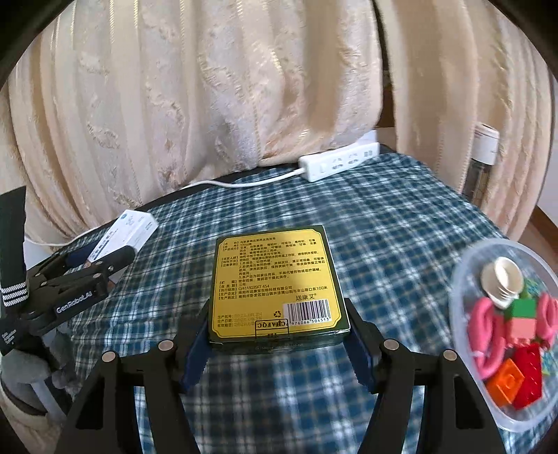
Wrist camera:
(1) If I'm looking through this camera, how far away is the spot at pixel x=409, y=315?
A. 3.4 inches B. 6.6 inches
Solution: B
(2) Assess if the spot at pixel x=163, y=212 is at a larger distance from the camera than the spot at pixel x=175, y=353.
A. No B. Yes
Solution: B
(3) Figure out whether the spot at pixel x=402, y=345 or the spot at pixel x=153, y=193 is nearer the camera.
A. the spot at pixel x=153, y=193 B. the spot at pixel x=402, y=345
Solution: B
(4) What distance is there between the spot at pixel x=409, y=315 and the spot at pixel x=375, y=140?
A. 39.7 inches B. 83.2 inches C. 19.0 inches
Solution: C
